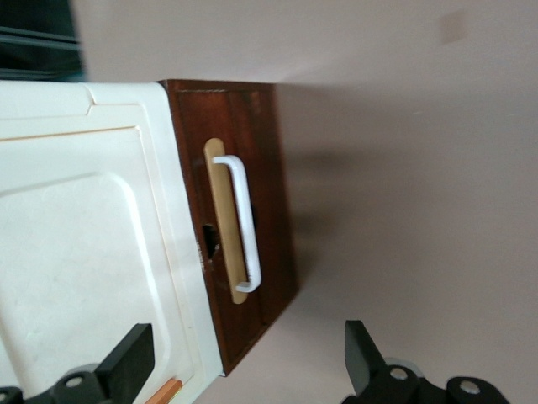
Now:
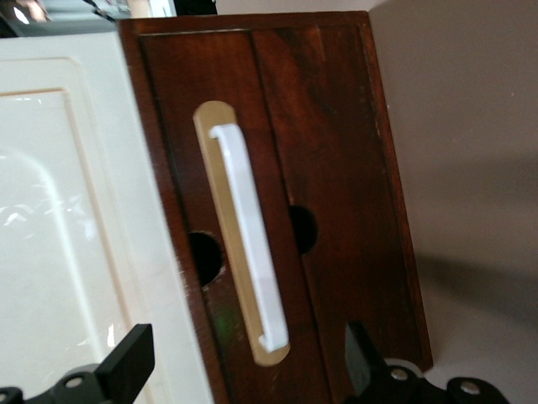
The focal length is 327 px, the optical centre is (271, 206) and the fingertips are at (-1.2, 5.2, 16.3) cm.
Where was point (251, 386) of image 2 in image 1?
[231, 319]
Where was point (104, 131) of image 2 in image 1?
[159, 158]
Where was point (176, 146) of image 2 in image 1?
[196, 168]
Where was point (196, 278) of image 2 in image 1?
[207, 255]
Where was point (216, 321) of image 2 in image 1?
[215, 281]
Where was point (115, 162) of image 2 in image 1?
[165, 180]
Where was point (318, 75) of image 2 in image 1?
[256, 122]
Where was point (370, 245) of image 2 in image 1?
[277, 225]
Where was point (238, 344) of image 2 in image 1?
[225, 293]
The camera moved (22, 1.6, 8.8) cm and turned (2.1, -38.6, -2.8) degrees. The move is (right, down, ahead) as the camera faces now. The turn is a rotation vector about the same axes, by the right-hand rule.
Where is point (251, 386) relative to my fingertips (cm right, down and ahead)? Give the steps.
Match in image 1: (231, 319)
Lens distortion: small
Without the rotation = (231, 319) rotated by (-2.1, 38.6, 2.8) degrees = (466, 356)
Shift in x = 466 - 251 = 215 px
Pixels from centre = 466 - 271 = 195 px
Depth = (focal length × move right - pixels from centre × move ahead) / shift = (327 × 22 - 195 × 8.8) / 215 = (7194 - 1716) / 215 = 5478 / 215 = 25.5 cm
Right of the camera = (x - centre x) × depth / focal length = (251 - 271) × 25.5 / 327 = -1.6 cm
Down from the camera = (y - centre y) × depth / focal length = (386 - 206) × 25.5 / 327 = 14.0 cm
From the fingertips = (right, down, depth) - fingertips = (-1.6, 14.0, 25.5) - (-1.2, 5.2, 16.3) = (-0.4, 8.8, 9.2) cm
If I closed now, would that point be between the fingertips? no
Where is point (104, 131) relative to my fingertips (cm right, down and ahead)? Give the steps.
Match in image 1: (159, 158)
Lens distortion: small
Without the rotation = (159, 158) rotated by (-2.1, 38.6, 2.8) degrees = (390, 171)
Shift in x = 390 - 104 = 286 px
Pixels from centre = 390 - 271 = 119 px
Depth = (focal length × move right - pixels from centre × move ahead) / shift = (327 × 22 - 119 × 8.8) / 286 = (7194 - 1047.2) / 286 = 6146.8 / 286 = 21.5 cm
Right of the camera = (x - centre x) × depth / focal length = (104 - 271) × 21.5 / 327 = -11.0 cm
Down from the camera = (y - centre y) × depth / focal length = (131 - 206) × 21.5 / 327 = -4.9 cm
From the fingertips = (right, down, depth) - fingertips = (-11.0, -4.9, 21.5) - (-1.2, 5.2, 16.3) = (-9.8, -10.1, 5.2) cm
If I closed now, would that point be between the fingertips? no
